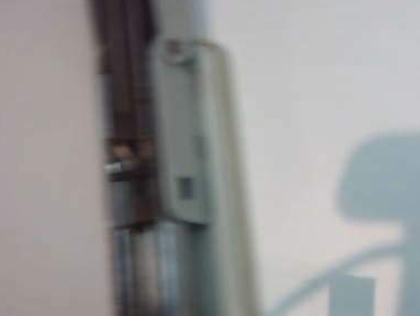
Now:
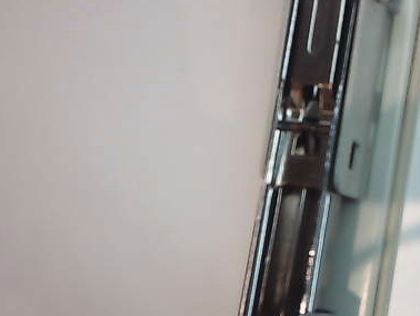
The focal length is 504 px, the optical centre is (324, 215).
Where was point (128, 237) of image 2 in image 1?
[4, 283]
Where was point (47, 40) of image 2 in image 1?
out of view
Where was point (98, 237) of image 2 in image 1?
out of view
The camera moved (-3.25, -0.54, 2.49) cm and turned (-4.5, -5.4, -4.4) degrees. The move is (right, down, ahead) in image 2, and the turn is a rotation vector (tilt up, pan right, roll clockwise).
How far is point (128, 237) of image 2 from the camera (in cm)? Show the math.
Same point in image 1: (4, 283)
Lens distortion: small
Corrected for the turn = (4, 283) rotated by (4.5, 5.4, 4.4) degrees = (66, 219)
Shift in x = 66 - 128 = -62 px
Pixels from centre = 66 - 324 = -258 px
Depth = (focal length * move right - pixels from centre * move ahead) / shift = (504 * (-3.25) - (-258) * 2.49) / (-62) = (-1638 - (-642.42)) / (-62) = -995.58 / (-62) = 16.1 cm
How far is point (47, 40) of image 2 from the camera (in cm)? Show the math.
Same point in image 1: out of view, so can't triangulate
Depth ≈ 17.7 cm
